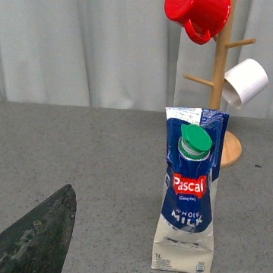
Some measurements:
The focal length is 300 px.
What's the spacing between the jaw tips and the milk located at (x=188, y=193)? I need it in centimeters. approximately 18.1 cm
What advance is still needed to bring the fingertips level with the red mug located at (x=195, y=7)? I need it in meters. approximately 0.353 m
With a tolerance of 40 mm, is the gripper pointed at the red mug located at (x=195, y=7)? yes
